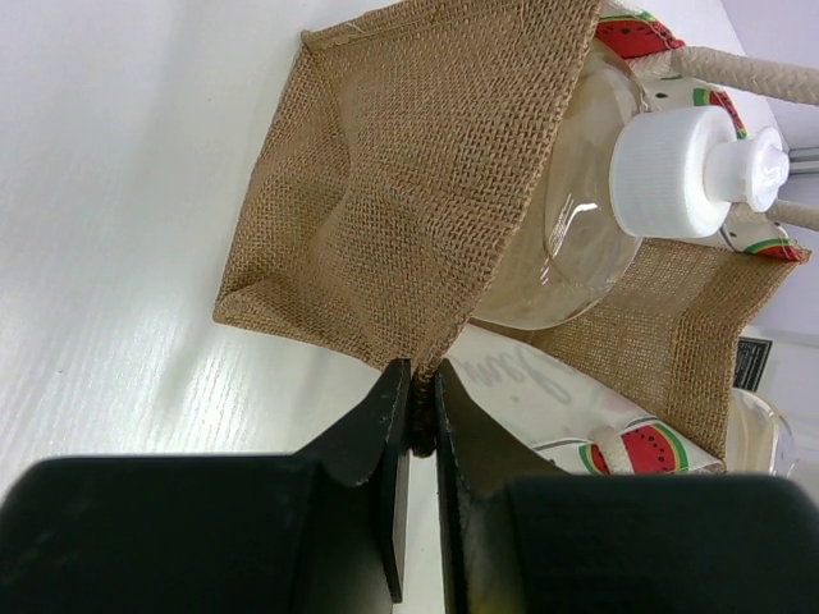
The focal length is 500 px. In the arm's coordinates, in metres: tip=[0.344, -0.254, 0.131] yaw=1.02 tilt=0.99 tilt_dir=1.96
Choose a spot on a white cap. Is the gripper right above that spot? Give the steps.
White cap: at (681, 165)
Spot straight below the gripper: (363, 355)
Gap right in the picture ≈ 0.022 m
Gap up in the picture ≈ 0.054 m
Picture right, in the arm's axes = (cos(yaw), sin(yaw)) = (cos(1.02), sin(1.02)) = (0.523, 0.852)
Picture up, in the arm's axes = (-sin(yaw), cos(yaw)) = (-0.852, 0.523)
Move = gap right * picture right + gap up * picture up = 0.022 * (0.523, 0.852) + 0.054 * (-0.852, 0.523) = (-0.035, 0.047) m
New position = tip + move = (0.344, -0.254) + (-0.035, 0.047) = (0.309, -0.207) m
Length of the move = sqrt((-0.035)^2 + 0.047^2) = 0.059 m
Lined up (within 0.02 m)? 0.059 >= 0.02, so no
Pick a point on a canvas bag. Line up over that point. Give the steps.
Canvas bag: at (402, 159)
Spot straight below the gripper: (363, 355)
Gap right in the picture ≈ 0.003 m
Gap up in the picture ≈ 0.063 m
Picture right, in the arm's axes = (cos(yaw), sin(yaw)) = (cos(1.02), sin(1.02)) = (0.523, 0.852)
Picture up, in the arm's axes = (-sin(yaw), cos(yaw)) = (-0.852, 0.523)
Move = gap right * picture right + gap up * picture up = 0.003 * (0.523, 0.852) + 0.063 * (-0.852, 0.523) = (-0.052, 0.036) m
New position = tip + move = (0.344, -0.254) + (-0.052, 0.036) = (0.292, -0.218) m
Length of the move = sqrt((-0.052)^2 + 0.036^2) = 0.063 m
Lined up to begin with (within 0.02 m)? 0.063 >= 0.02, so no
